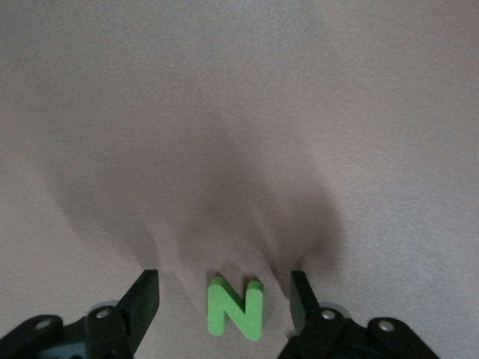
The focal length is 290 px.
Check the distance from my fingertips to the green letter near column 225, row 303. Approximately 0.9 cm
